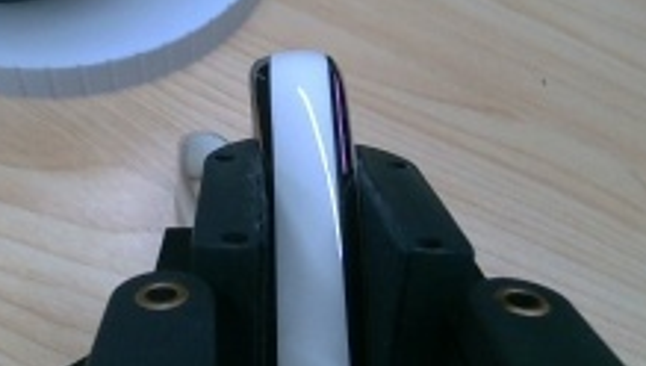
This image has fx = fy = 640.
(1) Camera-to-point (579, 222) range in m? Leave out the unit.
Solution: 0.224
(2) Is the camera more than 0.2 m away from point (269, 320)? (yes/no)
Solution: No
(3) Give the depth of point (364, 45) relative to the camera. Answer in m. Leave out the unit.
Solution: 0.250
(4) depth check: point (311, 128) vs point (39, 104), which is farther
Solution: point (39, 104)
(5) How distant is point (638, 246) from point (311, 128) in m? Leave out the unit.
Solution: 0.163
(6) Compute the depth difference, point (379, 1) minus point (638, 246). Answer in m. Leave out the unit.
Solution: 0.042
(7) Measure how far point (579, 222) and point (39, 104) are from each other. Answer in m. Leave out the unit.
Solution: 0.187
